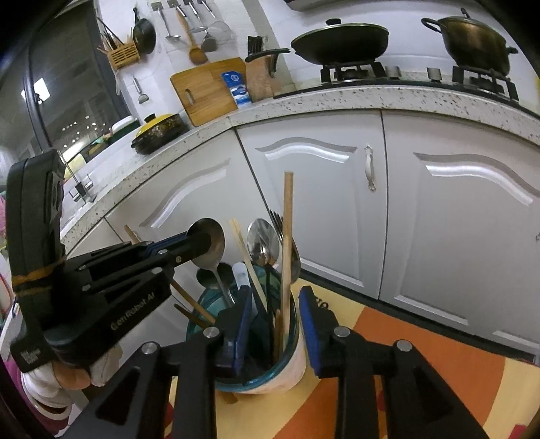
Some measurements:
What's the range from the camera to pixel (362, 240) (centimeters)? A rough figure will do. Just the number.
58
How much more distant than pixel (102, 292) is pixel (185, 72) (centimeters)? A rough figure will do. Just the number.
53
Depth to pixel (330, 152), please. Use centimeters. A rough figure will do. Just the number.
45
